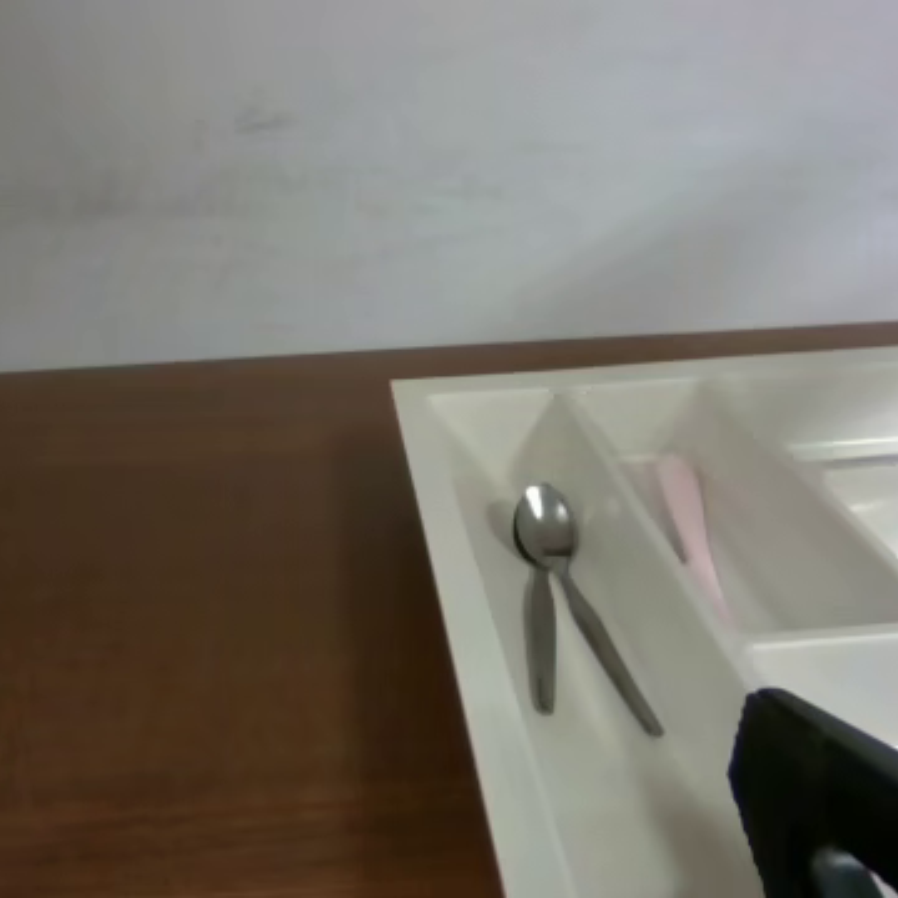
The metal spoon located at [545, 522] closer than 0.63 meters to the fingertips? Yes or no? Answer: yes
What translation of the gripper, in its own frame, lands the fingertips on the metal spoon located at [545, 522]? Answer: 0.090 meters to the right, 0.130 meters down and 0.263 meters forward
